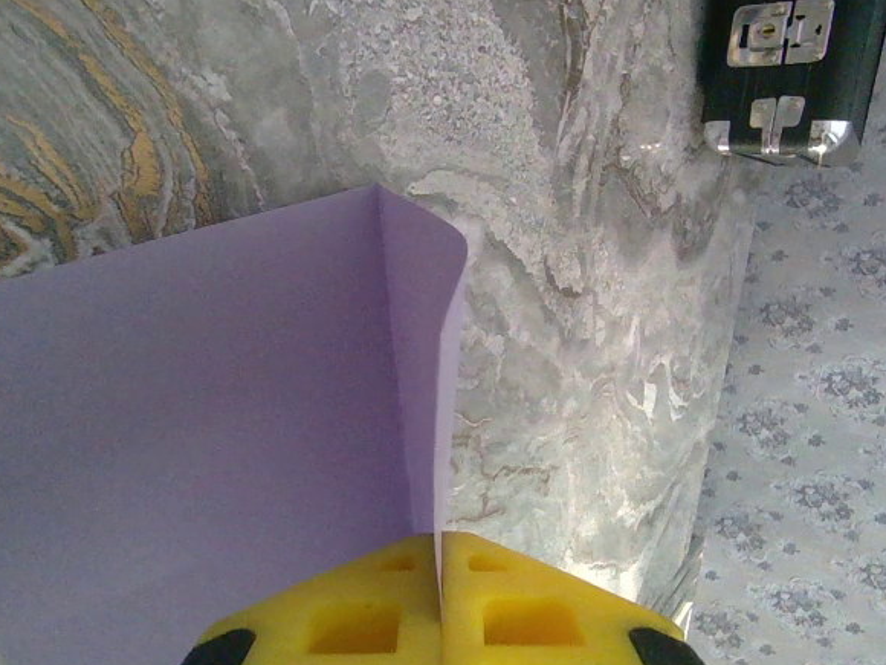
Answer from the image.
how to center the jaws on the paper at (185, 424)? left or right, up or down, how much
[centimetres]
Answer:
left: 4.6 centimeters; up: 1.1 centimeters
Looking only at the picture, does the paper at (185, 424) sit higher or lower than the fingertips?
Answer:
higher
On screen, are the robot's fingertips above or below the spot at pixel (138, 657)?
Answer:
above
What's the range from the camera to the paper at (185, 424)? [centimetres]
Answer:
~10.8 centimeters
